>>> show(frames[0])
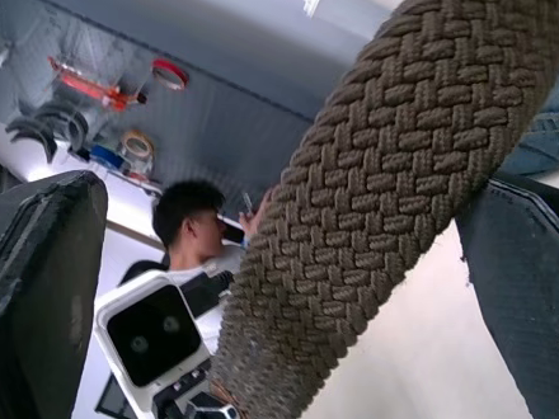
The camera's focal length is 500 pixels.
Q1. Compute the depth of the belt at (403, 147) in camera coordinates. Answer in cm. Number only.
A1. 8.3

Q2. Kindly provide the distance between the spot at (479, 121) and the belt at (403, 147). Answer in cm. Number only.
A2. 1.2

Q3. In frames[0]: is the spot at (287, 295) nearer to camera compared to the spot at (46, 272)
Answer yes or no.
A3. no

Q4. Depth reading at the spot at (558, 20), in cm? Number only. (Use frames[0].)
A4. 8.3

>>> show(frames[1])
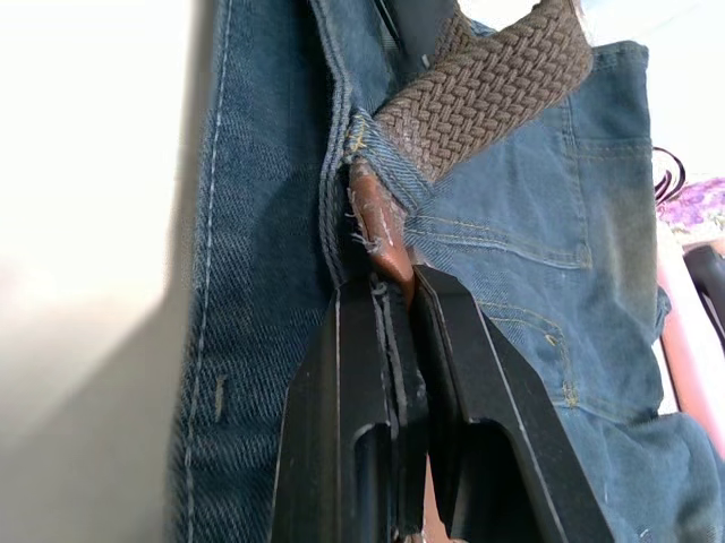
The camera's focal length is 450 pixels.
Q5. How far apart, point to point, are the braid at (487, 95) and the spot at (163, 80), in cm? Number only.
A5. 8.9

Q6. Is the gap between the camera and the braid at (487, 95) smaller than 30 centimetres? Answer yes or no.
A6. yes

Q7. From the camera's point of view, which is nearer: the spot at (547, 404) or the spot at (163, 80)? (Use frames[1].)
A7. spot at (547, 404)

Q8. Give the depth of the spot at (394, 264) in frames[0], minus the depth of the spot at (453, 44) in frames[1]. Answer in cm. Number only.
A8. -5.1

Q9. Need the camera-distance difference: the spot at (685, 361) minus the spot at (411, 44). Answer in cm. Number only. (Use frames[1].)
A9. 26.8

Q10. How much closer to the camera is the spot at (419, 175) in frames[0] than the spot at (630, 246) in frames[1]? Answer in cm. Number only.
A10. 20.7

